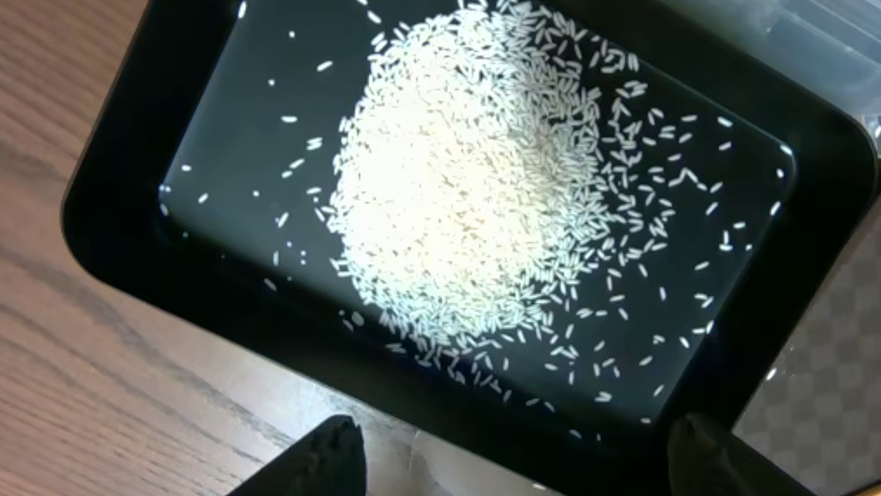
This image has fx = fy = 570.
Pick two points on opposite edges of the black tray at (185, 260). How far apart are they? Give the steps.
Real size ≈ 27.8 cm
Opposite edges: (141, 24), (793, 327)
Apparent size = √((793 - 141)² + (327 - 24)²) = 719 px
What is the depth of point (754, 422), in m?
0.278
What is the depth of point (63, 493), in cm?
26.8
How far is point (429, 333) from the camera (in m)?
0.261
